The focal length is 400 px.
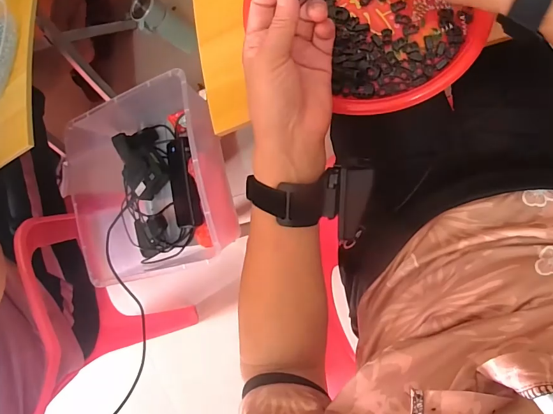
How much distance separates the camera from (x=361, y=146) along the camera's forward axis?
0.46 meters

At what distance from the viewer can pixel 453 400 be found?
7.64 inches

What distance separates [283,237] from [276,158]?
6.8 cm

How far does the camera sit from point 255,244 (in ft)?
1.09

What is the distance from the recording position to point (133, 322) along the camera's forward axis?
30.74 inches

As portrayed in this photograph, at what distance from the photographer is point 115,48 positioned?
1074mm

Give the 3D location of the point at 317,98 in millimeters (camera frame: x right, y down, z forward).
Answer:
(29, -79, 285)

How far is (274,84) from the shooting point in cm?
26.1

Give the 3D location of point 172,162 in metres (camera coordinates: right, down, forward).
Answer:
(-0.198, -0.074, 0.722)

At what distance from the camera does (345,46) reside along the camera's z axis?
13.45 inches

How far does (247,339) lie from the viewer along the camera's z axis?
34.7 centimetres

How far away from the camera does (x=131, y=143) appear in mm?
735

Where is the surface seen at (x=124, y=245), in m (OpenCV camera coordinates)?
(-0.317, 0.084, 0.769)
